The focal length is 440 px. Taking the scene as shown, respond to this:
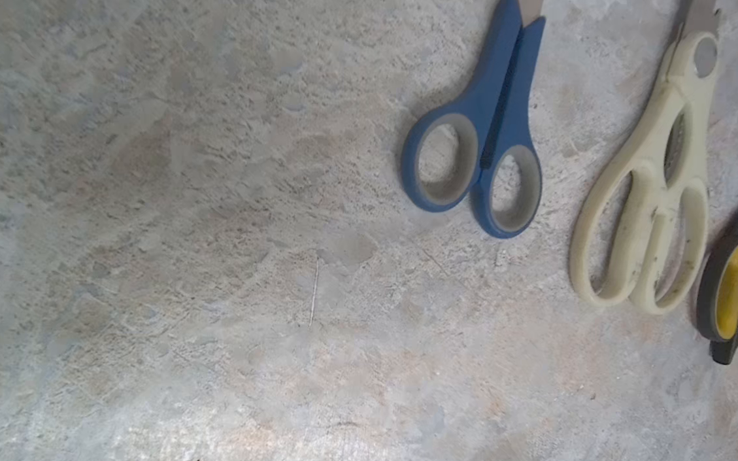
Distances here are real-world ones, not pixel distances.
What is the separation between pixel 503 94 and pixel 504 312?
3.36 inches

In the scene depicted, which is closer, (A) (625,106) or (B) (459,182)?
(B) (459,182)

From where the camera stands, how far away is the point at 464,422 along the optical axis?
19.4cm

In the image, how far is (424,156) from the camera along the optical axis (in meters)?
0.173

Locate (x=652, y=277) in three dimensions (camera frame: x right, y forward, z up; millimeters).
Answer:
(138, 223, -23)

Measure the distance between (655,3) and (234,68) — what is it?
0.190m

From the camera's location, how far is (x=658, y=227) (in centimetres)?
22.2

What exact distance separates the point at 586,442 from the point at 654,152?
5.56 inches

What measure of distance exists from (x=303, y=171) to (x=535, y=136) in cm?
10.3

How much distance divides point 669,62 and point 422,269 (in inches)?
5.82

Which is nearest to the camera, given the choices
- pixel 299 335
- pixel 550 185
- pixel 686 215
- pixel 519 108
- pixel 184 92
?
pixel 184 92

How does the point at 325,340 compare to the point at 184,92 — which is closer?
the point at 184,92

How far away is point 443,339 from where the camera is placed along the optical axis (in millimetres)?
185

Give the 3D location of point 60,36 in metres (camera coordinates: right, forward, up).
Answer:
(-0.083, 0.121, 0.048)

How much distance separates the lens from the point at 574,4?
19.7 centimetres

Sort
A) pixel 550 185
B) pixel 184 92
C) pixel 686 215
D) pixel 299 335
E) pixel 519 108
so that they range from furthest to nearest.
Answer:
1. pixel 686 215
2. pixel 550 185
3. pixel 519 108
4. pixel 299 335
5. pixel 184 92

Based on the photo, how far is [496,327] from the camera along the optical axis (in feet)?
0.646

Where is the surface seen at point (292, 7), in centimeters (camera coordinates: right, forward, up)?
(-2.5, 14.7, 6.4)

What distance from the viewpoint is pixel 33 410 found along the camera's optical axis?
122 millimetres

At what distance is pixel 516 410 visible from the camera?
0.208 meters

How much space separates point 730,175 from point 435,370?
0.202 metres

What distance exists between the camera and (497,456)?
0.206 metres

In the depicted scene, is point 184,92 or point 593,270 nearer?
point 184,92
